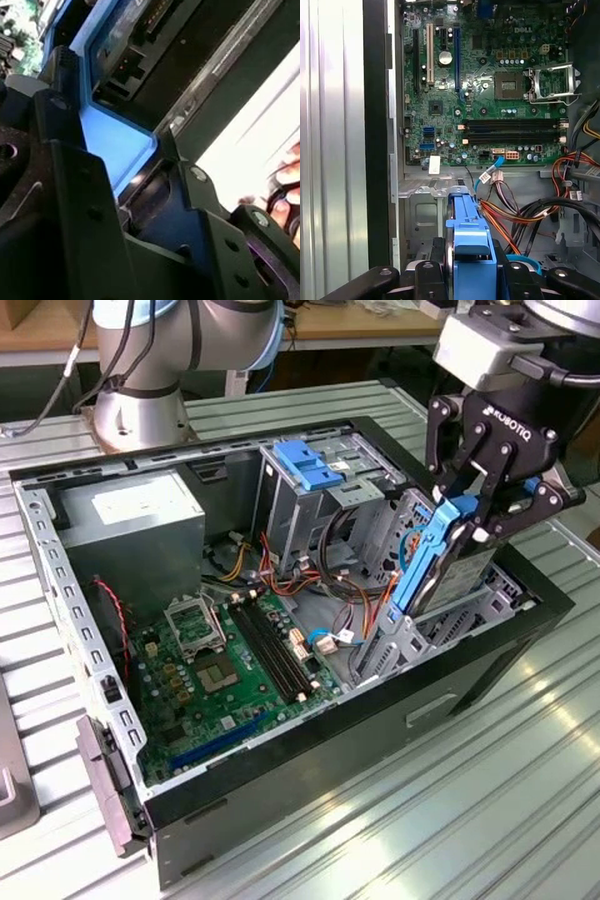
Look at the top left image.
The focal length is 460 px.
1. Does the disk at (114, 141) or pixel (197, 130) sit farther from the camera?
Pixel (197, 130).
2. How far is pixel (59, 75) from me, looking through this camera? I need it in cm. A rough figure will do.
14 centimetres.
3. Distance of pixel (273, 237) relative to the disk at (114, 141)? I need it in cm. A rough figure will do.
5 centimetres.
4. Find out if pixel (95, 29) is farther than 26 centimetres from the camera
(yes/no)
No.
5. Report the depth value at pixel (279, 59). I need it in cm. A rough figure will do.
22 centimetres.
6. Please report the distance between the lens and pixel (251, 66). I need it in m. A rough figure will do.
0.22 metres.
